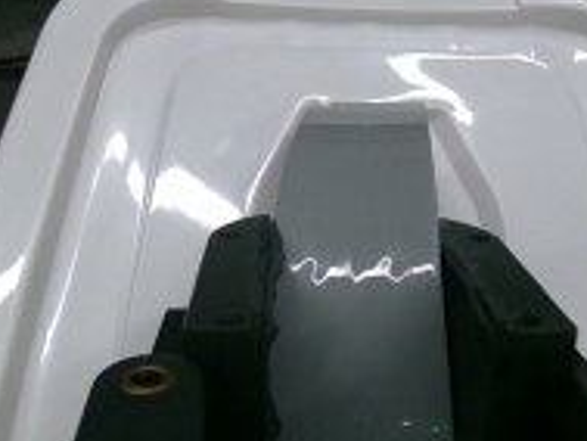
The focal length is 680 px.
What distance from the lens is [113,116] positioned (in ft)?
0.562

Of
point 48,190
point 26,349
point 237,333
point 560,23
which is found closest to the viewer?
point 237,333

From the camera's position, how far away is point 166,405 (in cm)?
6.7

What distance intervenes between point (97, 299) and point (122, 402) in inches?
2.82

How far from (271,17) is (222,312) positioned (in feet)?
0.417

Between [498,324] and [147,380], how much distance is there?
1.56 inches

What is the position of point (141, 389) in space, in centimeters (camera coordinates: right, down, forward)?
(-1.6, 1.8, 6.9)

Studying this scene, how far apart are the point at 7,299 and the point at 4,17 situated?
1807 millimetres

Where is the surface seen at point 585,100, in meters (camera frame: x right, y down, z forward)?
(0.075, -0.031, 0.175)

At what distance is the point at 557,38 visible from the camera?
0.187 meters

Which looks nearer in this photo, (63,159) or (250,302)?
(250,302)

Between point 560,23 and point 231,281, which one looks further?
point 560,23

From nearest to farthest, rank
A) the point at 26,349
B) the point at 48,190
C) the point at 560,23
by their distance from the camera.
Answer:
the point at 26,349 < the point at 48,190 < the point at 560,23

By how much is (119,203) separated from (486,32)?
0.110 metres

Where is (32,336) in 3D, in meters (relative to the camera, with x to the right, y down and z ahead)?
(-0.049, 0.022, 0.125)

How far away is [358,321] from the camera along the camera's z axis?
0.091m

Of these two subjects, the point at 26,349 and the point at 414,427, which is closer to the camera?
the point at 414,427

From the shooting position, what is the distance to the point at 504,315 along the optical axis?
0.255ft

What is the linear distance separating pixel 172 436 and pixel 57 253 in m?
0.091

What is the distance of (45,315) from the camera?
132 millimetres

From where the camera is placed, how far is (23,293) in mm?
125

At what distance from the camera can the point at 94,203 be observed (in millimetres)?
156

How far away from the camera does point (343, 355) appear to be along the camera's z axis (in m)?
0.088
